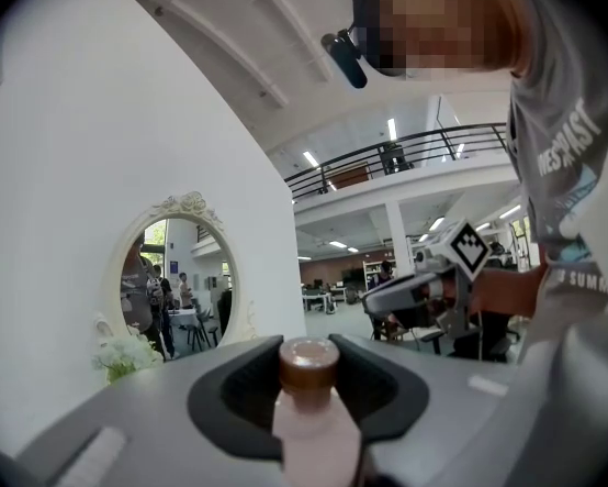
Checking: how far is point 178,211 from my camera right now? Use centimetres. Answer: 51.8cm
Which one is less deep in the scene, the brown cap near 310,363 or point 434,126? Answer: the brown cap near 310,363
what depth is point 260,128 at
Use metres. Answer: 4.246m
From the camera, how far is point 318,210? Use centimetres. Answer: 340.6cm
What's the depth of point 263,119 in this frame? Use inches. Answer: 158.4in
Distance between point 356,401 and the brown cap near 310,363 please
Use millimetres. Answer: 38mm
